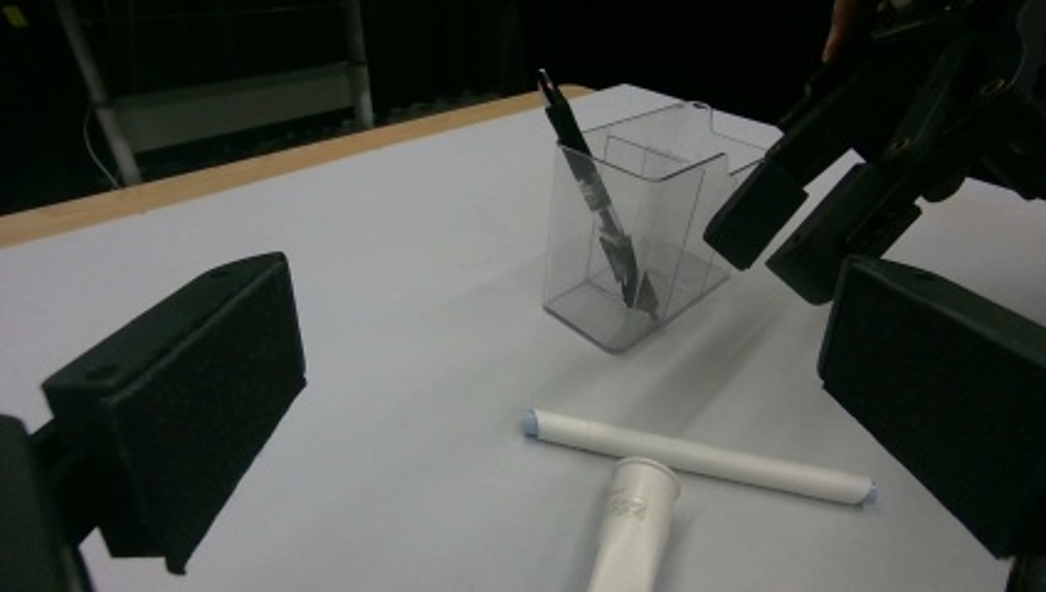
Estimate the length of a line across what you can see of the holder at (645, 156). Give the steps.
Actual span ~ 13.7 cm
Edges: (642, 336), (662, 110)
Span in pixels = sqrt((662 - 642)**2 + (336 - 110)**2) = 227 px
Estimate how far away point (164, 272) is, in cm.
33.2
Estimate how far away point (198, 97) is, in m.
1.54
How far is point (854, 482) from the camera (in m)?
0.22
